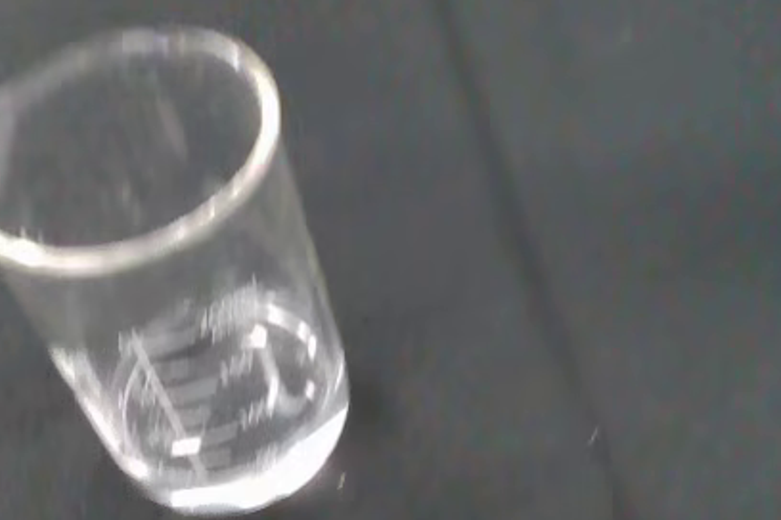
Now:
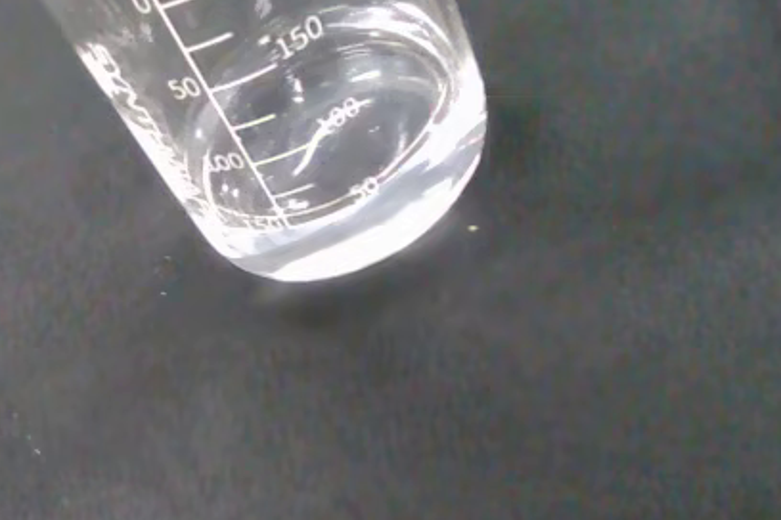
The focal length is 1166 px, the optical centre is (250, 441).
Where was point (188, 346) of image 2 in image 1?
out of view
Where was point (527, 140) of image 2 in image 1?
[380, 414]
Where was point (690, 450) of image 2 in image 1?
out of view
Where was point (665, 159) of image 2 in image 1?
[482, 442]
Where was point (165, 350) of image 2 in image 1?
out of view
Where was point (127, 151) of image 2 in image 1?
[44, 381]
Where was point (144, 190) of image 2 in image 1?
[62, 417]
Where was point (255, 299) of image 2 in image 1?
out of view
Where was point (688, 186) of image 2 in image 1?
[499, 466]
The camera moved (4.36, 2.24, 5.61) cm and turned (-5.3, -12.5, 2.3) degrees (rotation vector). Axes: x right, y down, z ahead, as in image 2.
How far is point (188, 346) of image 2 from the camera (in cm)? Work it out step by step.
In image 1: out of view, so can't triangulate
Estimated depth ≈ 24.1 cm
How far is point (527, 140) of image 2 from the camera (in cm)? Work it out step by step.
In image 1: (380, 414)
Lens distortion: small
Without the rotation = (380, 414) rotated by (5.3, 12.5, -2.3) degrees = (647, 290)
Parallax in y = 290 - 140 = 150 px
Pixels from centre = 290 - 441 = -151 px
Depth = (focal length * move down - pixels from centre * move ahead) / parallax = (1166 * 2.24 - (-151) * 5.61) / 150 = (2611.84 - (-847.11)) / 150 = 3458.95 / 150 = 23.1 cm
